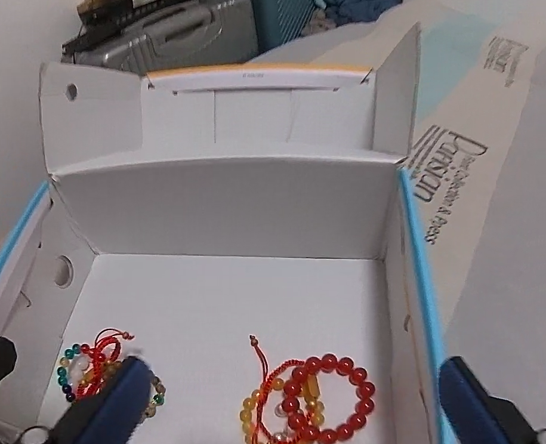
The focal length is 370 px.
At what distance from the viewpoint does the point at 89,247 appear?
15.47 inches

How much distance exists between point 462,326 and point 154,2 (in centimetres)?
88.6

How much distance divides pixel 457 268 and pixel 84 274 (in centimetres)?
40.7

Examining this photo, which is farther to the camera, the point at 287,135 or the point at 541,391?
the point at 287,135

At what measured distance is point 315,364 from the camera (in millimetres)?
280

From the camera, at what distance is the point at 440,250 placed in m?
0.359

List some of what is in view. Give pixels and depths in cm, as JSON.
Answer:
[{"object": "open white box", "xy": [228, 200], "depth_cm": 32.8}]

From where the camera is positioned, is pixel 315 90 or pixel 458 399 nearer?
pixel 458 399

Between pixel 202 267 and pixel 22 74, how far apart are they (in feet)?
2.437

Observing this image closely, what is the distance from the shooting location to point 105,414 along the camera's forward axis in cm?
7.6

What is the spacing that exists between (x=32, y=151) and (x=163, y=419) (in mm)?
821

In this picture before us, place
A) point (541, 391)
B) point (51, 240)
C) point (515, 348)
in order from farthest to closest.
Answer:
point (51, 240) → point (515, 348) → point (541, 391)

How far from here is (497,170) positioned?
45.6cm

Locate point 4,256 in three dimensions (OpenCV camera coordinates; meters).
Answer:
(-0.235, 0.023, 0.257)

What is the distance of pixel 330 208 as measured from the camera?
32.2 cm

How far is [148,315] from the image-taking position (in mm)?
339

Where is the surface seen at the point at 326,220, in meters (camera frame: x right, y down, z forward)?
(0.049, -0.002, 0.331)

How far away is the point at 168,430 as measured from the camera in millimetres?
257
